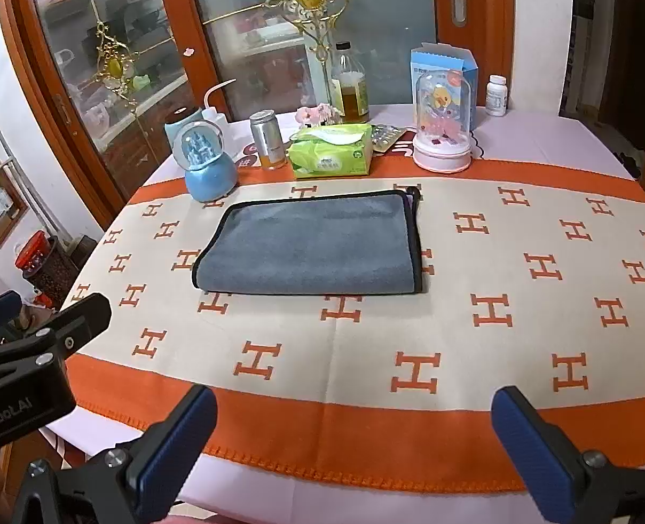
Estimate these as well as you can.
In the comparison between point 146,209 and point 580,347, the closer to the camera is point 580,347.
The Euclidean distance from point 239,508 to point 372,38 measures 94.3cm.
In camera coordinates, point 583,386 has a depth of 24.1cm.
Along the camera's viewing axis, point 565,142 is 55.4cm out.
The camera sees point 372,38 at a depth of 68.5cm.
